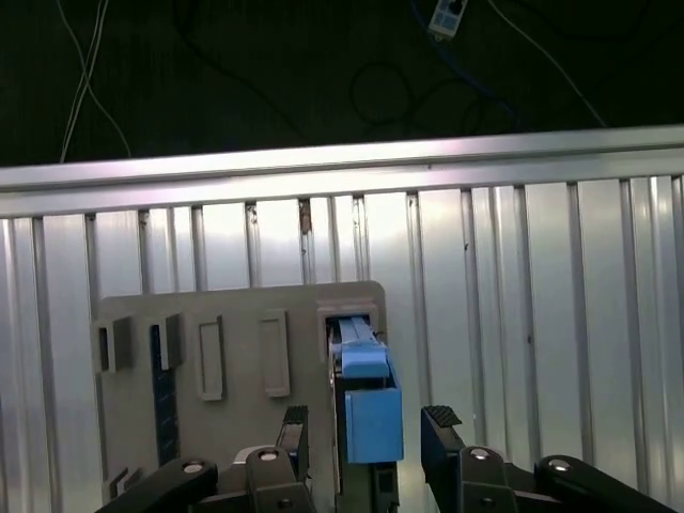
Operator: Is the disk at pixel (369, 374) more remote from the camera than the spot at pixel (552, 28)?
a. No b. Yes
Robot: a
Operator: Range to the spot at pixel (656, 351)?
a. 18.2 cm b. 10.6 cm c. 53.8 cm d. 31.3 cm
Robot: d
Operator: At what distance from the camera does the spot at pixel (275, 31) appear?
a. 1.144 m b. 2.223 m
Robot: a
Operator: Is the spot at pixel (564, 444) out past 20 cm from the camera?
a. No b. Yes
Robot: b
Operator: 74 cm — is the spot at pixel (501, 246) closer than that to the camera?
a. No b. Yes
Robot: b
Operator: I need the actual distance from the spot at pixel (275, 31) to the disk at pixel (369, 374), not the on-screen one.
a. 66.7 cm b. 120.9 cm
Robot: b
